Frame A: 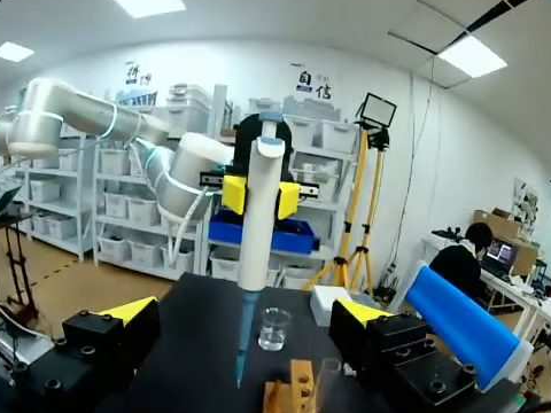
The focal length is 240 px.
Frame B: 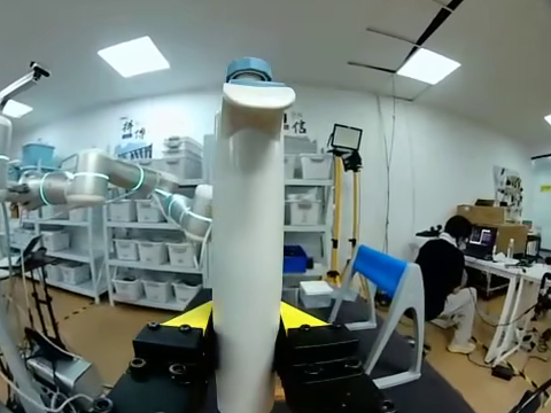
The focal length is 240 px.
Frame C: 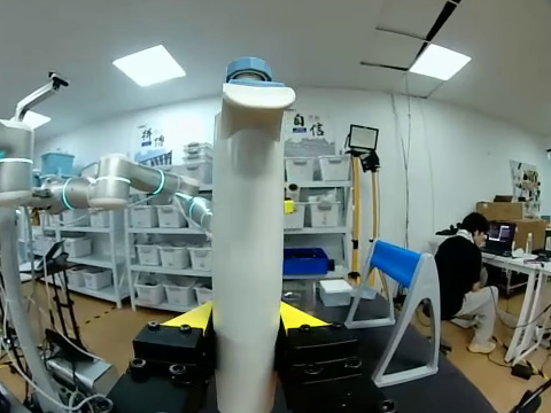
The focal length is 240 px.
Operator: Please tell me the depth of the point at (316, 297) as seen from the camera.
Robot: 0.93 meters.
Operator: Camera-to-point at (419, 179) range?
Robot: 2.66 meters.
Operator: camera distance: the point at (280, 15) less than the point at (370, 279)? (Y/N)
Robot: Y.
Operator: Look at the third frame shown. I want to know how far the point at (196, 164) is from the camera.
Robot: 2.23 meters.
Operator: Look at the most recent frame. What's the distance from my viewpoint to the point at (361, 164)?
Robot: 2.52 meters.
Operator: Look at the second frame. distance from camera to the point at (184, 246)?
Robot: 2.11 meters.
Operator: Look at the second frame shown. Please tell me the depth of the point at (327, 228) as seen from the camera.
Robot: 2.20 meters.
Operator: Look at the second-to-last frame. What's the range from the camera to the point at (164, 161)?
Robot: 2.15 meters.
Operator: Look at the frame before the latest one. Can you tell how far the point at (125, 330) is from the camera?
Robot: 1.66 meters.
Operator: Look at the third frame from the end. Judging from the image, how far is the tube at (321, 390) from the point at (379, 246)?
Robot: 2.58 meters.
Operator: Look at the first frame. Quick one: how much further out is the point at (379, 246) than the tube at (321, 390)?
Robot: 2.31 meters.
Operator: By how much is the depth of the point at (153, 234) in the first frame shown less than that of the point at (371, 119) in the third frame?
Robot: 0.57 meters.
